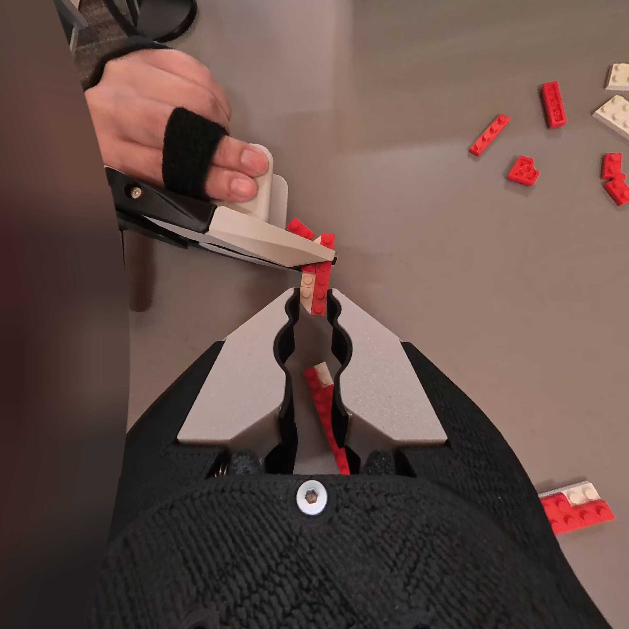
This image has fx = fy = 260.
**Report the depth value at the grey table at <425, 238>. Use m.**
About 0.185 meters

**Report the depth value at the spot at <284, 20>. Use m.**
About 0.244 meters

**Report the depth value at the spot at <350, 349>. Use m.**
About 0.092 meters

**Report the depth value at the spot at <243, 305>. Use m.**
About 0.208 meters

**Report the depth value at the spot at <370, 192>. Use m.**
About 0.200 meters

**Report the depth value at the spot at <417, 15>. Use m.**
About 0.214 meters

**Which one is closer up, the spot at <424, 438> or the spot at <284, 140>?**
The spot at <424, 438>

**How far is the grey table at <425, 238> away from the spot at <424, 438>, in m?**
About 0.156 meters

